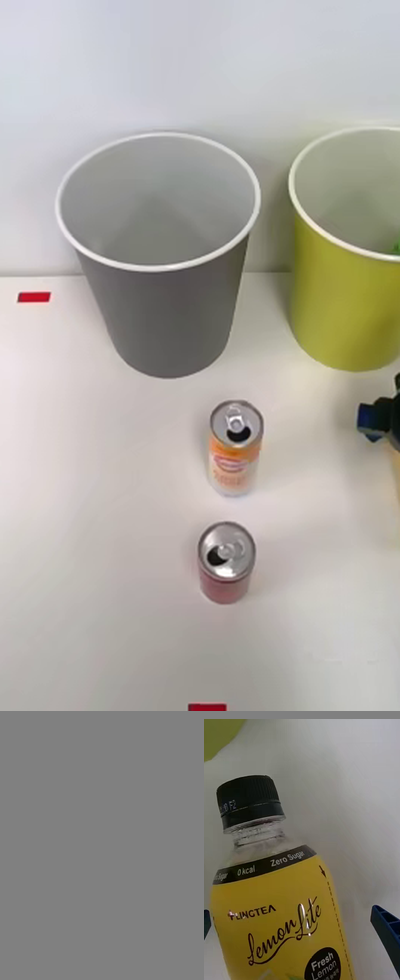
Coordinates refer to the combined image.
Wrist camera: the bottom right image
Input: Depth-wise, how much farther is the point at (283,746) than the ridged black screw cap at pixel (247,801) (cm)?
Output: 4.6 cm
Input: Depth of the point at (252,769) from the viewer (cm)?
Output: 14.3 cm
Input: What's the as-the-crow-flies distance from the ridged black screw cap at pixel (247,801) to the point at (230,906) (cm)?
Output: 4.7 cm
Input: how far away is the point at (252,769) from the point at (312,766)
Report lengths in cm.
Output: 4.0 cm
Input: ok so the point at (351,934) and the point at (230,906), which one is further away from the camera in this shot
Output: The point at (351,934)
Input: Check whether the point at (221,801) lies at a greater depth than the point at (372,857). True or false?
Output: False
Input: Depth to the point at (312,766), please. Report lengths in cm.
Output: 14.6 cm
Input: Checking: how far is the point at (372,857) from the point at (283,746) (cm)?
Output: 9.6 cm
